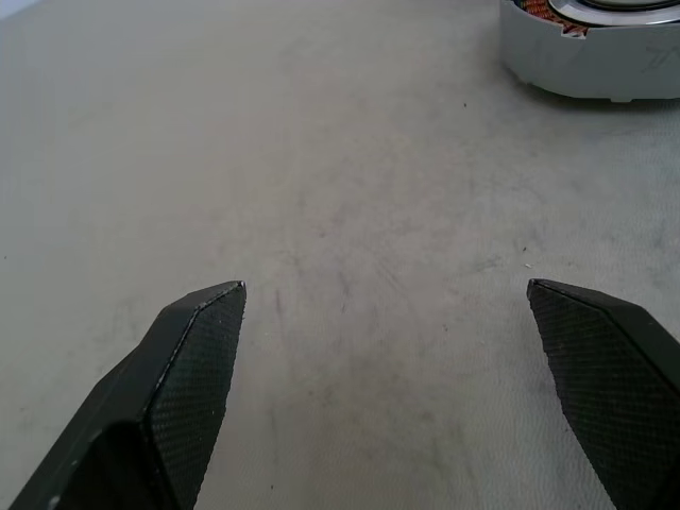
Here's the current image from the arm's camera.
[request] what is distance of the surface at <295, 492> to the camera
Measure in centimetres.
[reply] 9.8 cm.
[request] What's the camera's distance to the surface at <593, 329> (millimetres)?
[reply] 76 mm.
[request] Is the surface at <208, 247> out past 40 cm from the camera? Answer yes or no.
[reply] No.
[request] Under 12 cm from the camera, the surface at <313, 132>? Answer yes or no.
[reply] No.
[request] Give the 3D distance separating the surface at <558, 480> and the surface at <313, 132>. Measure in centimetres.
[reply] 15.0 cm.
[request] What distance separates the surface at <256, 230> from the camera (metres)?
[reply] 0.154 m.
